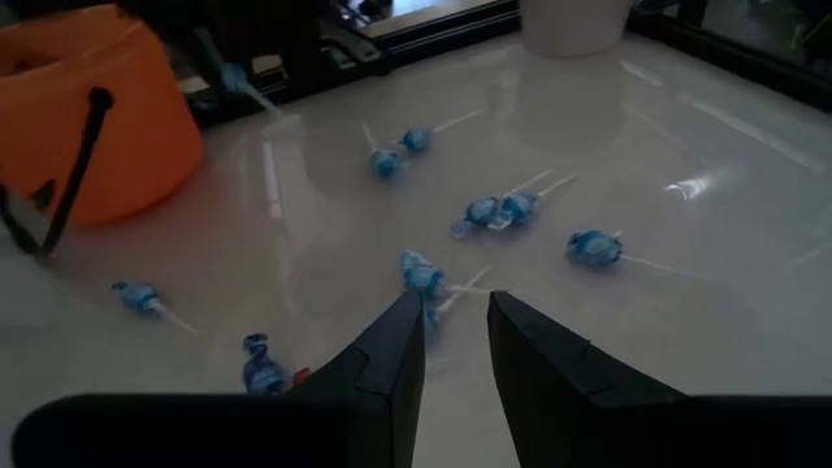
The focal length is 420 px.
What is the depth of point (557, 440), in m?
0.067
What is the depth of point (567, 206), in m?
0.299
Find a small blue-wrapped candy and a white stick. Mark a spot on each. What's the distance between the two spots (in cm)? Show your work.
Small blue-wrapped candy: at (596, 248), depth ≈ 24.9 cm
White stick: at (544, 173), depth ≈ 32.9 cm
Difference in the image plane ≈ 5.7 cm
Depth difference = 32.9 - 24.9 = 8.0 cm
Distance = √(difference in the image plane² + depth difference²) = √(5.7² + 8.0²) = 9.8 cm
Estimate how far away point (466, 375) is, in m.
0.223
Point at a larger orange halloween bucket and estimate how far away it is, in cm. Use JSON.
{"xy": [117, 59], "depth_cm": 30.2}
